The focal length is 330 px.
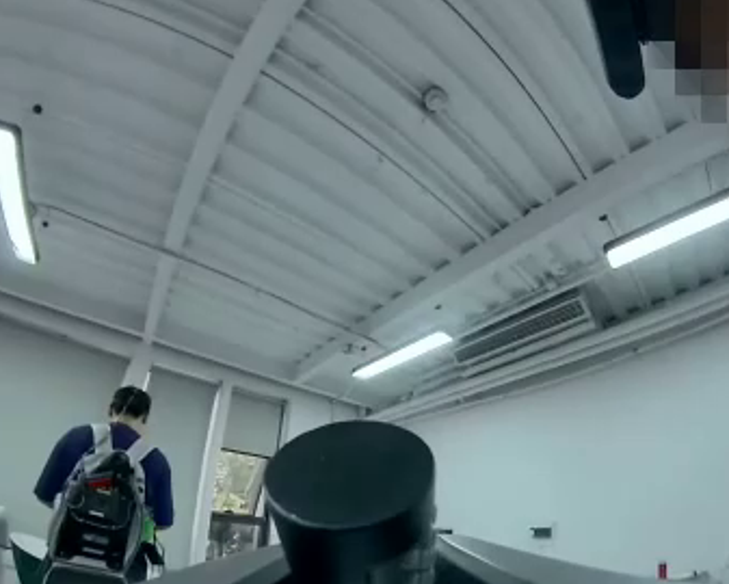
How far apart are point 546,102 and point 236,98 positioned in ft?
4.581

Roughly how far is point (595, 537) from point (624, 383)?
1.353 meters

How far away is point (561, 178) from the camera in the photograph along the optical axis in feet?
5.665

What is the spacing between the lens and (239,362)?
3.377 m

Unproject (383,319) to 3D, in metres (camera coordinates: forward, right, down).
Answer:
(2.656, 0.157, 0.215)

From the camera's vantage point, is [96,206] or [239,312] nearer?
[96,206]

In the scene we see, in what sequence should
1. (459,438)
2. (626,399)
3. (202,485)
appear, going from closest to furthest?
(626,399) → (202,485) → (459,438)

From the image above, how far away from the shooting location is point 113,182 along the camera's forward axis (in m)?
1.789

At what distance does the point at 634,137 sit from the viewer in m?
1.456

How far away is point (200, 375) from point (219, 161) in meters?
2.446

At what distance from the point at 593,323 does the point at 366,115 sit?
2211 mm

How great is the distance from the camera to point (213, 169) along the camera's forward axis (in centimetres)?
180.3

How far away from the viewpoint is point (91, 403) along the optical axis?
246.1 cm

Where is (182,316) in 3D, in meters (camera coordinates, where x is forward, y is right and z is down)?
(3.023, -1.799, 0.179)

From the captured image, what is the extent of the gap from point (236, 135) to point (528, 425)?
3323mm

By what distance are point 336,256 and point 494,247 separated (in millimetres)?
1050

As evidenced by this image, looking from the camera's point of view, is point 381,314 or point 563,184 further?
point 381,314

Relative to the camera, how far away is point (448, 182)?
1.810 m

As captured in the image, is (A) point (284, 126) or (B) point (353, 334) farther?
(B) point (353, 334)

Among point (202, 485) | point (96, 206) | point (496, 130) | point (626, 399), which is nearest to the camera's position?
point (496, 130)

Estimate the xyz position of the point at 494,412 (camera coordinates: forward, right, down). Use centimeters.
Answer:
(319.4, 142.1, 124.9)

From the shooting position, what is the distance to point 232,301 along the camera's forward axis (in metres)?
2.807

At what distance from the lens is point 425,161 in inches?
68.01
